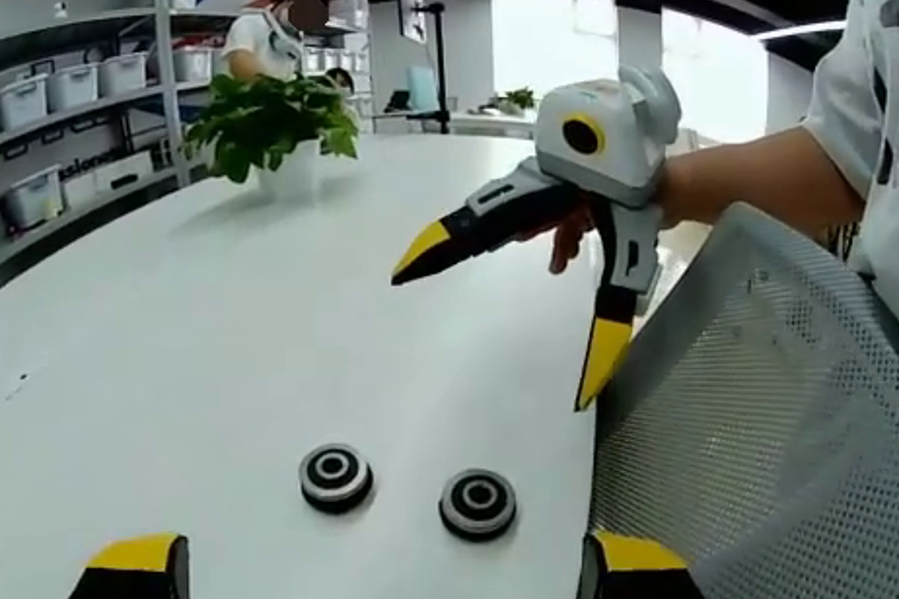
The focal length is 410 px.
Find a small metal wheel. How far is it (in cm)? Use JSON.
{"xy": [335, 477], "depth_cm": 23.0}
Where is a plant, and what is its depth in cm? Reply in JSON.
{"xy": [257, 121], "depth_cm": 68.0}
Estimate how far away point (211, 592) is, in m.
0.185
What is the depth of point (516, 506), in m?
0.230
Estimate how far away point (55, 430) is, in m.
0.284
